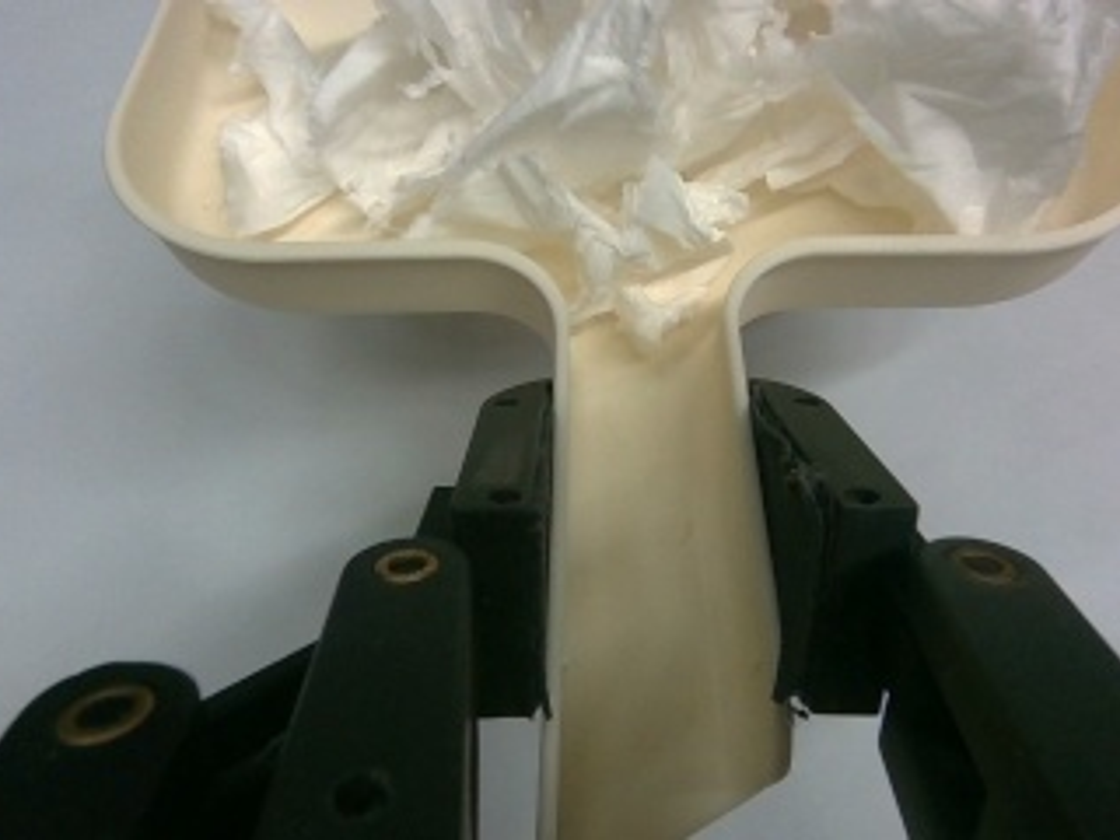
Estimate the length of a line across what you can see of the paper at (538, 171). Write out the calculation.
Physical span: about 13.5 cm
Opposite edges: (225, 171), (1072, 171)
Span in the image = 1072 - 225 = 847 px
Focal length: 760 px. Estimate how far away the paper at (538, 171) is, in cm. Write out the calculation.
Depth = focal length * physical span / span in the image = 760 * 13.5 / 847 = 12.1 cm
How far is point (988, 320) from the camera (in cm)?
21.0
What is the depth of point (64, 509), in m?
0.181
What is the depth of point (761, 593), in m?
0.084
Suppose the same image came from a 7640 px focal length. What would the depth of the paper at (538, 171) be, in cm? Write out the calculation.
Depth = focal length * physical span / span in the image = 7640 * 13.5 / 847 = 121.8 cm
